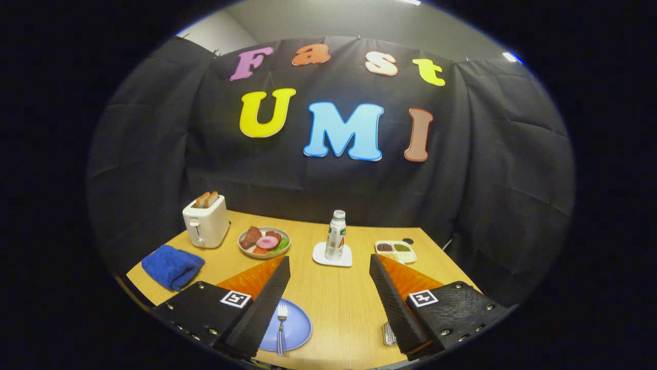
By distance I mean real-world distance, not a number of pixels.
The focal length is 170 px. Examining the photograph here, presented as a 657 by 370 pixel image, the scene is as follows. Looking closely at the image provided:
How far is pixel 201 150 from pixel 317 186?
756 millimetres

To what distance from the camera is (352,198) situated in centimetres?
78.4

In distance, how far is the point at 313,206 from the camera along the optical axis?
31.71 inches

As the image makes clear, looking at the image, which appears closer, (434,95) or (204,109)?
(434,95)

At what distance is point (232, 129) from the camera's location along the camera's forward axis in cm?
71.1

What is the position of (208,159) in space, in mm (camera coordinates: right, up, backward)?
(-721, 213, -763)

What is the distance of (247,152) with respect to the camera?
74.5 cm

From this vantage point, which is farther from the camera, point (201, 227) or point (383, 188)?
point (383, 188)

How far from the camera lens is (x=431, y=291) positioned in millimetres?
66

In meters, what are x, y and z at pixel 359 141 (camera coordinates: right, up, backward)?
(0.116, 0.256, -0.707)

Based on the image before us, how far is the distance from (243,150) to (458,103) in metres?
1.172

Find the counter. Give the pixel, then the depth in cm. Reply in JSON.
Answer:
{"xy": [339, 308], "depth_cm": 31.4}

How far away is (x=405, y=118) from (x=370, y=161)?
297 mm

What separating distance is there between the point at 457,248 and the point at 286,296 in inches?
33.94

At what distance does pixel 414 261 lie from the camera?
506 mm

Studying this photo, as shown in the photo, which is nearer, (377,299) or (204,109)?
(377,299)

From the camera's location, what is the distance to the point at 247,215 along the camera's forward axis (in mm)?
825

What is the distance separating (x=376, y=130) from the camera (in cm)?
68.8
